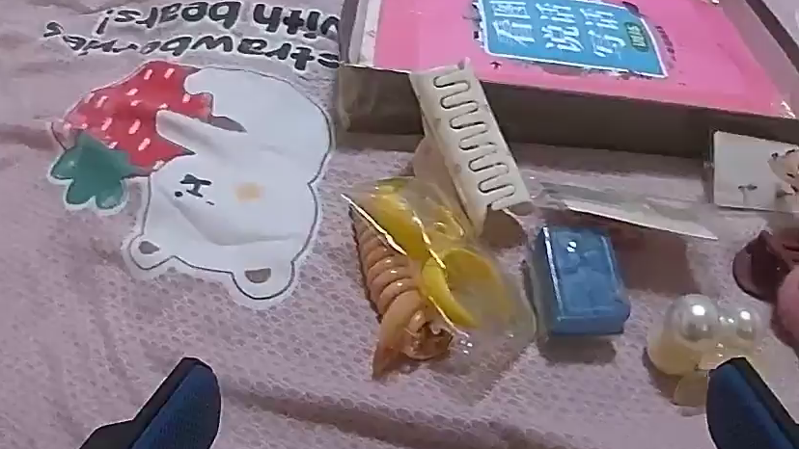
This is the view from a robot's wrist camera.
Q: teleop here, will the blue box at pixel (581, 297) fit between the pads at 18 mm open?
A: no
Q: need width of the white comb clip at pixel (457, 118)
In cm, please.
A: 2.7 cm
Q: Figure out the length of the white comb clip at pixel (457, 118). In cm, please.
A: 6.5 cm
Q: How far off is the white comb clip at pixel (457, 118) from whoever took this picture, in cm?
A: 24.6 cm
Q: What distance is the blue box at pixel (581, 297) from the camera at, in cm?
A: 21.3 cm
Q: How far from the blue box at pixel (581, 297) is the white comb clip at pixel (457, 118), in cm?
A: 8.9 cm
